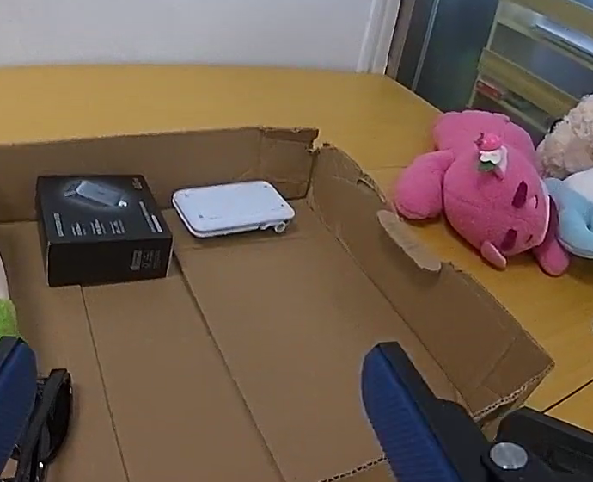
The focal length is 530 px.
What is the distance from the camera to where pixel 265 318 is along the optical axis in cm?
41.5

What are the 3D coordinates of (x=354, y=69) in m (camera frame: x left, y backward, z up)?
(-0.132, -1.086, 0.361)

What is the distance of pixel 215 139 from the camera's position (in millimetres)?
499

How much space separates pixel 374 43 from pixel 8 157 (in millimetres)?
856

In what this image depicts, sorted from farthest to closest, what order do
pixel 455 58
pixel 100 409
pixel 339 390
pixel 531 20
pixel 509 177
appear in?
pixel 455 58 → pixel 531 20 → pixel 509 177 → pixel 339 390 → pixel 100 409

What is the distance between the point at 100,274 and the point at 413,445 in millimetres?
350

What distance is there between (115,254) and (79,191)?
7.3 cm

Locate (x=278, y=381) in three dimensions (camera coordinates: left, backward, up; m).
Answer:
(0.011, -0.366, -0.100)

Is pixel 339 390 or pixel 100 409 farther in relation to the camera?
pixel 339 390

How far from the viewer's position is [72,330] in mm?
353

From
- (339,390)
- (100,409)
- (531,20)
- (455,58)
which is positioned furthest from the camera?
(455,58)

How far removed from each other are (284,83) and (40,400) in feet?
2.45

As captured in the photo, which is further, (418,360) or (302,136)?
(302,136)

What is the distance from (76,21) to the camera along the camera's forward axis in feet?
2.48

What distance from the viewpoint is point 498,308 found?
0.37m

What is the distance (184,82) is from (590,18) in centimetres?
70.1

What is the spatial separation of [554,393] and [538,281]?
172mm

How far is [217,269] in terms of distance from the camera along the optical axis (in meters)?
0.45

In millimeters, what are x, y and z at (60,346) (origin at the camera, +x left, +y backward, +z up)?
(162, -338, -77)

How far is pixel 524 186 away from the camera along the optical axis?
1.721 feet

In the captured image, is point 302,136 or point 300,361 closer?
point 300,361

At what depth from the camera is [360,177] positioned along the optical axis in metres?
0.50

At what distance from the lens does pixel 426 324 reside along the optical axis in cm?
42.9
